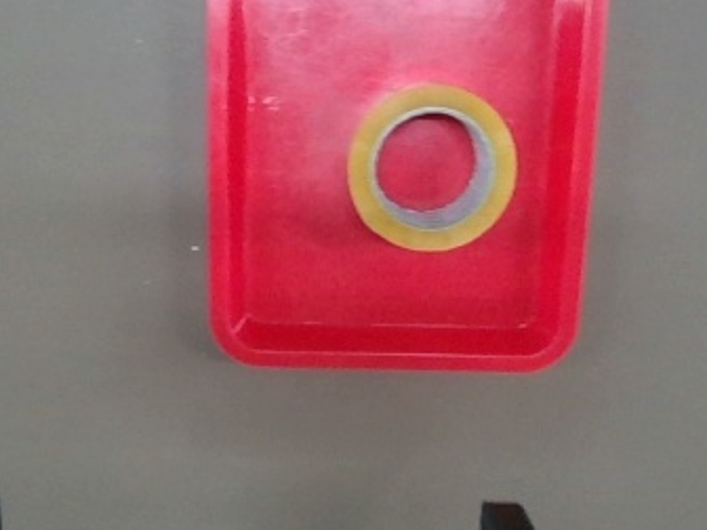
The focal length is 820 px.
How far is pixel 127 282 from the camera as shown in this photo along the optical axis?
603 millimetres

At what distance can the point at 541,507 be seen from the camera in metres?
0.663

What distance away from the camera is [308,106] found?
574 mm

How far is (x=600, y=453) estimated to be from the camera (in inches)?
25.69

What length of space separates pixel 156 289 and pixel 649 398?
1.259 feet

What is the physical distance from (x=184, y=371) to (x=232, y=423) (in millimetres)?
56

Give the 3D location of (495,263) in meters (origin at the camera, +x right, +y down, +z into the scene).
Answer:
(0.104, -0.001, 0.610)

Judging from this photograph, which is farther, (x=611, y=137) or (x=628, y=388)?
(x=628, y=388)

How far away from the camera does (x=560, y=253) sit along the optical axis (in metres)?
0.592

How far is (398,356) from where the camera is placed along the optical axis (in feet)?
1.958

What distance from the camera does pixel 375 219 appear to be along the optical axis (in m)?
0.546

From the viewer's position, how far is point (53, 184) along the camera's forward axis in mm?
582

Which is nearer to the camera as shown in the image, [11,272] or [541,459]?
[11,272]

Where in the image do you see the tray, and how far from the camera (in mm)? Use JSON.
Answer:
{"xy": [299, 137], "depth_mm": 580}

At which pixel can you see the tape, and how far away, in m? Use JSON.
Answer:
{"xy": [432, 167], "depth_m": 0.590}

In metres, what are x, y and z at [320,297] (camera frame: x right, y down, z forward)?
(-0.025, 0.024, 0.612)

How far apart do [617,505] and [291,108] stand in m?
0.403

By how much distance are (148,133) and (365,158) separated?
160 millimetres
